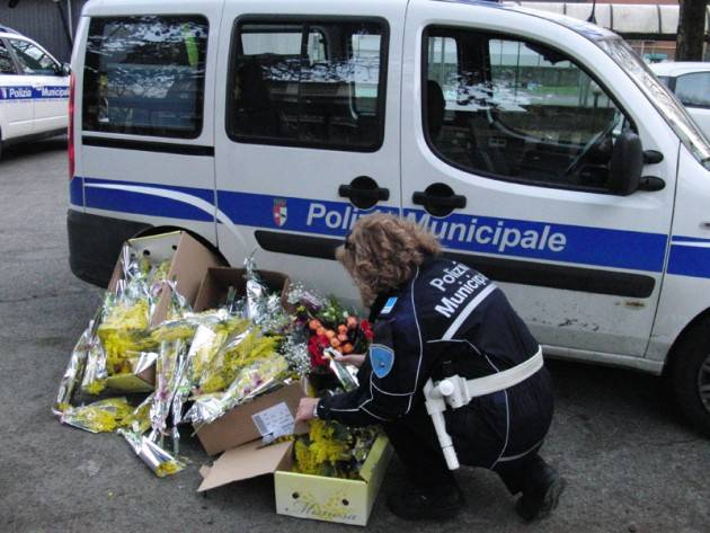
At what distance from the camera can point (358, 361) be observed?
3215 mm

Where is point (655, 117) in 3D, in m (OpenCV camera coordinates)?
(1.30, -0.64, 3.32)

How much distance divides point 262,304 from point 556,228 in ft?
4.58

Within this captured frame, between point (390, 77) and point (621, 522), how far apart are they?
2142mm

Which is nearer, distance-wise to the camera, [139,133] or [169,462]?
[169,462]

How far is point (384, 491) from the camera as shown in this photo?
10.3ft

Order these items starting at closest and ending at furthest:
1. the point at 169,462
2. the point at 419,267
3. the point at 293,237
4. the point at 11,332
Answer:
1. the point at 419,267
2. the point at 169,462
3. the point at 293,237
4. the point at 11,332

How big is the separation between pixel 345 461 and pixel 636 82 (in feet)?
6.73

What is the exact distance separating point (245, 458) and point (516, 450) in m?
1.11

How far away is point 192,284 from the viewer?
3.91 m

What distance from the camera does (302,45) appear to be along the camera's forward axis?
3.74 metres

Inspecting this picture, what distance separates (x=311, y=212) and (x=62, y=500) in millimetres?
1685

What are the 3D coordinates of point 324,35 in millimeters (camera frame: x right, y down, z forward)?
(-148, -1106, 3691)

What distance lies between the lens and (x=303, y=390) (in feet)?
10.5

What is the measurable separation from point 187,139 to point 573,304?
6.80ft

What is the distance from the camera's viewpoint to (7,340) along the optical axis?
4.52 metres

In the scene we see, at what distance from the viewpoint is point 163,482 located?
10.5 feet

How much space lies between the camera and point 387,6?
11.7 feet

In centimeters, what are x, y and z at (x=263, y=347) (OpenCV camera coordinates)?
(-40, 36, 340)

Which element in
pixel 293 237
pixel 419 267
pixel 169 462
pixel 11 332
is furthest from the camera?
pixel 11 332

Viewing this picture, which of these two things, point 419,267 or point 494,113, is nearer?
point 419,267

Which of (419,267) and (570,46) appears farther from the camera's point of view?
(570,46)

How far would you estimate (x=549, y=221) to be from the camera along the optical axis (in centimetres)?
342
